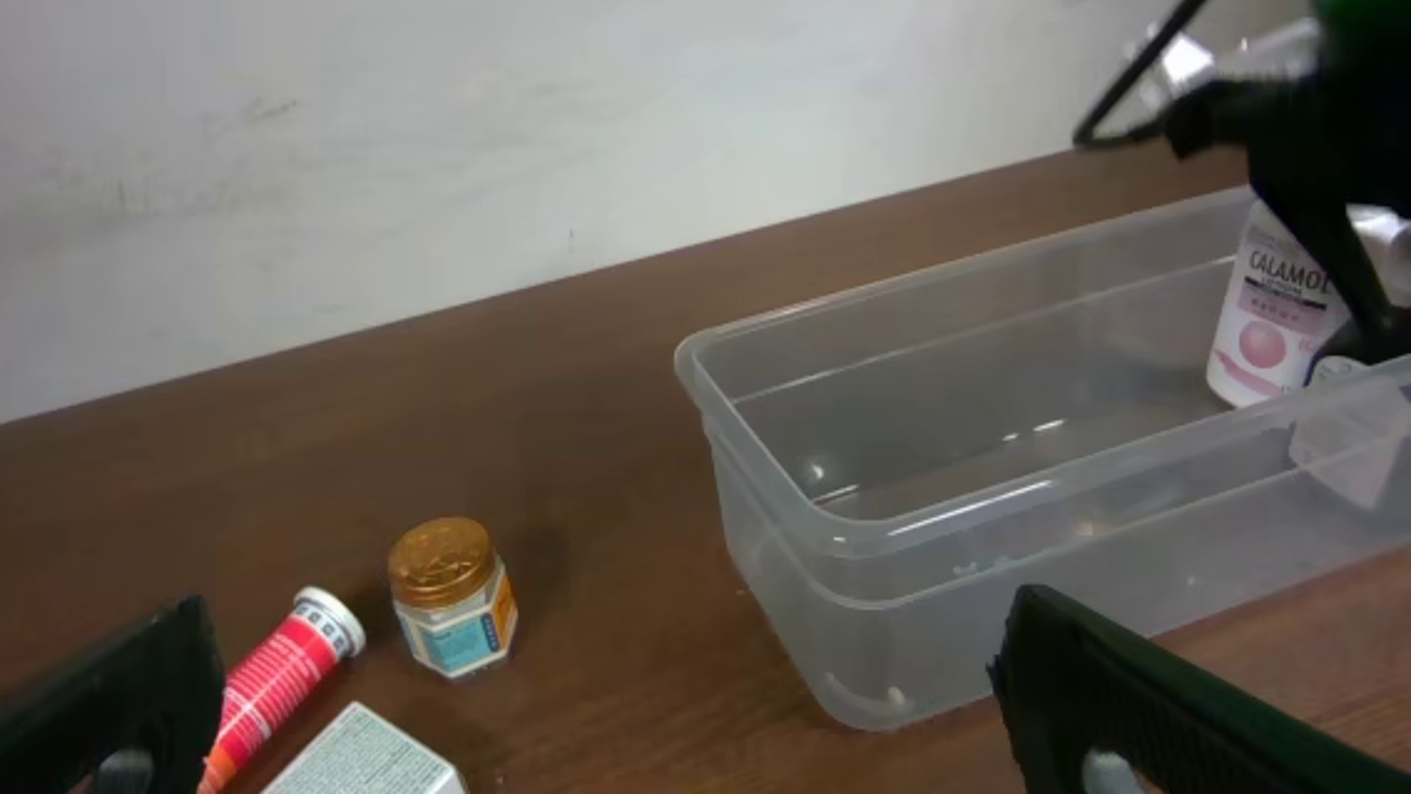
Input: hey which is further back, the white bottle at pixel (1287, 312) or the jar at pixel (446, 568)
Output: I'd go with the white bottle.
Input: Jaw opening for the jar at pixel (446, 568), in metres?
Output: The jar at pixel (446, 568): about 0.041 m.
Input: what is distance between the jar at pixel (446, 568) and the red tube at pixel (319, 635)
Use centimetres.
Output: Around 6.1 cm, point to point.
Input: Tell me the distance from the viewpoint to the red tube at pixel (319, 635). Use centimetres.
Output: Close to 30.8 cm.
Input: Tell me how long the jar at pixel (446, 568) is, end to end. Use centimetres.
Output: Roughly 5.9 cm at its longest.
